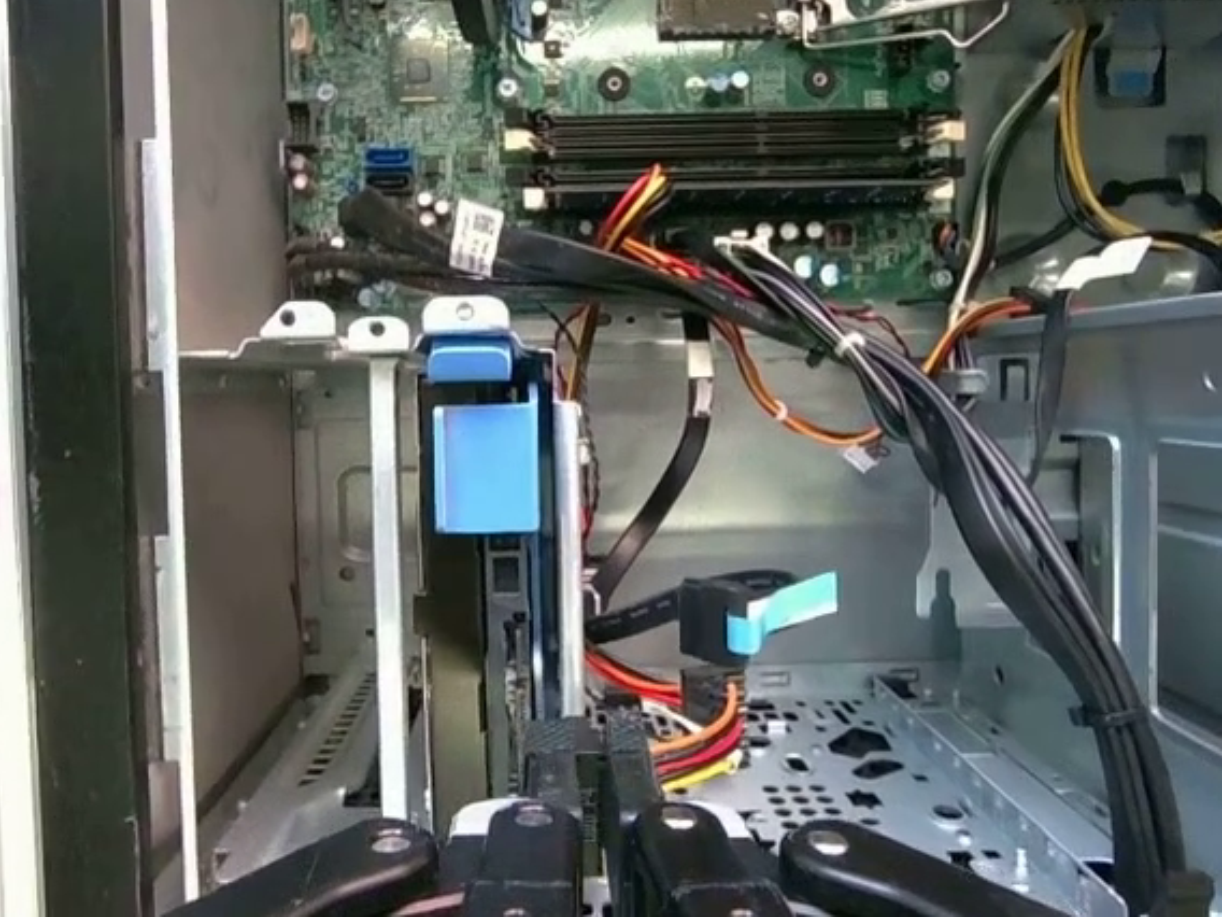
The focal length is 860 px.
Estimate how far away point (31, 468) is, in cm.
15.8
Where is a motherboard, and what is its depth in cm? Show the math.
Pixel: (510, 46)
Opposite edges: (287, 92), (954, 92)
Apparent span = 954 - 287 = 667 px
Actual span ≈ 24.3 cm
Depth = focal length * actual span / apparent span = 860 * 24.3 / 667 = 31.3 cm
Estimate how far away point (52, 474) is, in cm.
15.8
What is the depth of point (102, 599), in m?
0.159
